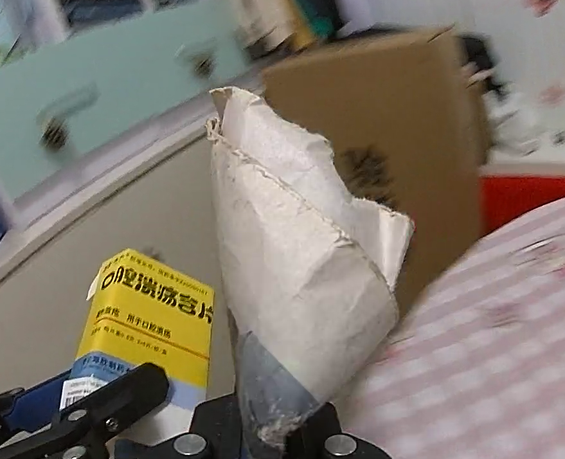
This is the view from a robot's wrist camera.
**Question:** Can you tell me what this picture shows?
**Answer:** A black gripper is in front of a crumpled, rolled piece of whitish paper or card and a yellow, blue and white box with Chinese writing, with drawers, a cardboard box and pink checked fabric blurred behind.

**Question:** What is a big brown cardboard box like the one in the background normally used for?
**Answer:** It is normally used for storing or shipping things.

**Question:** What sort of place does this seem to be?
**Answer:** A cluttered room indoors, probably a bedroom

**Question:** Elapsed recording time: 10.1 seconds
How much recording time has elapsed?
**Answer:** The elapsed recording time is 10.1 seconds.

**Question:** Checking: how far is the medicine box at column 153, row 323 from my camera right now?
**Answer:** About 17.2cm

